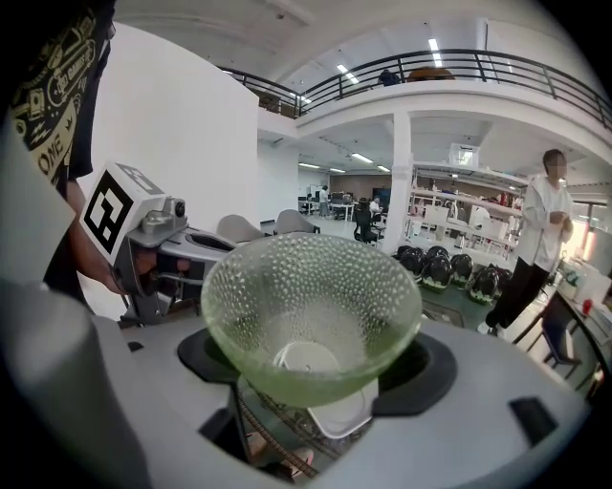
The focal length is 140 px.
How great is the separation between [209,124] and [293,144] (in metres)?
4.089

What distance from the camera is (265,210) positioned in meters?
4.551

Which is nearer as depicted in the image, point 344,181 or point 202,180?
point 202,180

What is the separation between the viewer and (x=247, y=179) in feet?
4.227

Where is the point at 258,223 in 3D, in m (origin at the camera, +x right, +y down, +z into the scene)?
(-0.557, -0.192, 1.506)

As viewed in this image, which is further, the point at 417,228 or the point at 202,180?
the point at 417,228

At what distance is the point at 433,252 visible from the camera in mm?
1581

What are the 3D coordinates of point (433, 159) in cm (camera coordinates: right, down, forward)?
(394.3, -261.7, 341.6)

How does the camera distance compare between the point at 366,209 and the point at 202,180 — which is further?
the point at 366,209

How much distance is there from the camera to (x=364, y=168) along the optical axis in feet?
18.454

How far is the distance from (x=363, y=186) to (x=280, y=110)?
4574 mm

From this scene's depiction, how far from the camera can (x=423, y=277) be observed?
57.87 inches

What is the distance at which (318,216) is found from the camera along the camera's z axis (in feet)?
20.746

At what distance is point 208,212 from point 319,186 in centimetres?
554.1

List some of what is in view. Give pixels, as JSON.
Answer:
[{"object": "green dimpled glass cup", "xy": [311, 307]}]

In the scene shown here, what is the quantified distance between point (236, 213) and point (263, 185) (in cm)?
340.8

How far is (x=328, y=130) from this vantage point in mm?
2614

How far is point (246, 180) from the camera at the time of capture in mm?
1283
